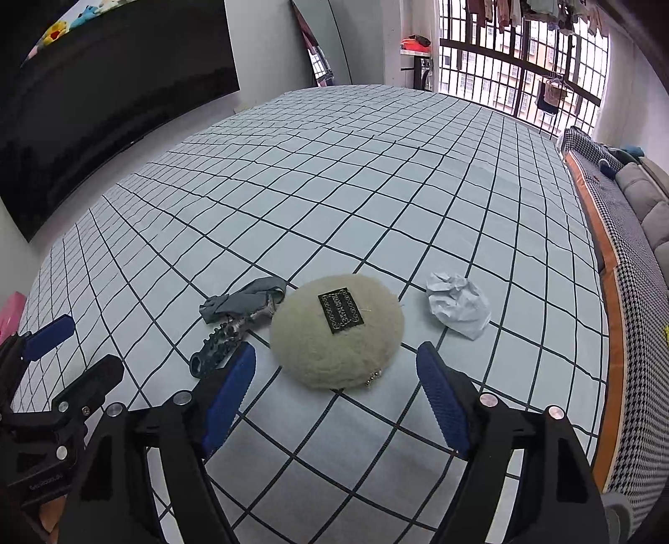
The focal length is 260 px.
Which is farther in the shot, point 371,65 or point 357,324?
point 371,65

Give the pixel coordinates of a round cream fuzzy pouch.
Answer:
(336,331)

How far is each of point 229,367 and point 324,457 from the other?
7.6 centimetres

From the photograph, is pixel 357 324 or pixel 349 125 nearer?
pixel 357 324

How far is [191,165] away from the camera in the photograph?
36.7cm

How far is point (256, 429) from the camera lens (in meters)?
0.129

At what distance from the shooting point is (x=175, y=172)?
362 millimetres

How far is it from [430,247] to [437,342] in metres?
0.086

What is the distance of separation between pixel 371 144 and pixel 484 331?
1.006 ft

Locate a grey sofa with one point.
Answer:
(644, 209)

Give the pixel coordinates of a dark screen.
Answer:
(104,92)

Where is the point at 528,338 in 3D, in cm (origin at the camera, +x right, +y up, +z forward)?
(14.2, -3.9, 14.8)

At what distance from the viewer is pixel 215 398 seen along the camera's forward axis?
7.4 centimetres

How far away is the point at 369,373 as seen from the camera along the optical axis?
4.88 inches

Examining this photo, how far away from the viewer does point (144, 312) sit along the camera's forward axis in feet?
0.602

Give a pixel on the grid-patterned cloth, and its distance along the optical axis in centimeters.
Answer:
[334, 188], 26.8 centimeters

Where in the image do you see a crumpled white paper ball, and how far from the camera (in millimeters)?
[458,309], 147 millimeters

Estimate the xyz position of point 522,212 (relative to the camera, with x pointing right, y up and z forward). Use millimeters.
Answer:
(219, 86, 235)

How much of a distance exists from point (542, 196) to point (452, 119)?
1.029ft

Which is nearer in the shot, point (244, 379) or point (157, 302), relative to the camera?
point (244, 379)

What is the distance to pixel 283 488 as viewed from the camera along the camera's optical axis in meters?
0.107

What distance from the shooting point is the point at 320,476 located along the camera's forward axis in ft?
0.367
